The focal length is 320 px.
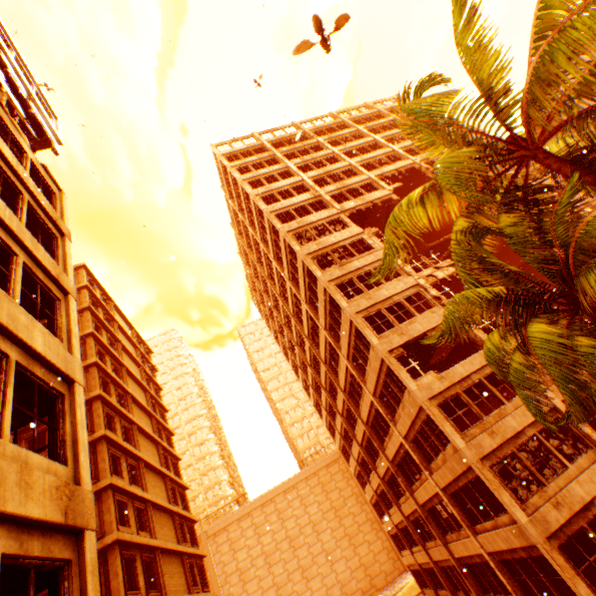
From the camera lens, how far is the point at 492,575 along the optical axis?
15351 mm

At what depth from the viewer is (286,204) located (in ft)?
86.2

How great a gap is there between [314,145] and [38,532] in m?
35.1

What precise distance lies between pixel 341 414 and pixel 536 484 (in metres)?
15.2

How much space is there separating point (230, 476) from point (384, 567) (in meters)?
34.6

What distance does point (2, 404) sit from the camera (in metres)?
4.91

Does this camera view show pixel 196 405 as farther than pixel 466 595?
Yes

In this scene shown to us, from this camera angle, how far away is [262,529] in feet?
160

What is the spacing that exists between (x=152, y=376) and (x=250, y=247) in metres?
18.5

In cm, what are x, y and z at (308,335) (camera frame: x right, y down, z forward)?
(96, 334, 2895)

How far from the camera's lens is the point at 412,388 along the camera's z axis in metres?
15.1

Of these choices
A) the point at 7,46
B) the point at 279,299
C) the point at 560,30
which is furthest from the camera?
the point at 279,299

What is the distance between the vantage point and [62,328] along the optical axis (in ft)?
25.7

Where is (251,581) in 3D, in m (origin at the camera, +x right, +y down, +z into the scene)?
(-6.46, 40.20, 44.65)

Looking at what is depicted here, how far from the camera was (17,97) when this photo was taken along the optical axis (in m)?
14.9

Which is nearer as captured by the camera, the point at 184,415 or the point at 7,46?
the point at 7,46

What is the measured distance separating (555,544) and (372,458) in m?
16.5

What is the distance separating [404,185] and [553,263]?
27.8 meters

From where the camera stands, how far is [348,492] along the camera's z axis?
51.0 m

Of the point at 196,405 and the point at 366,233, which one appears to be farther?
the point at 196,405

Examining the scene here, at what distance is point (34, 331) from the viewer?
20.7ft

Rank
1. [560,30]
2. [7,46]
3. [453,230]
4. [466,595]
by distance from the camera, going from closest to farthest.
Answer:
1. [560,30]
2. [453,230]
3. [7,46]
4. [466,595]

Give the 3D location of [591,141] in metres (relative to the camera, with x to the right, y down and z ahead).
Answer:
(6.26, -3.33, 6.76)
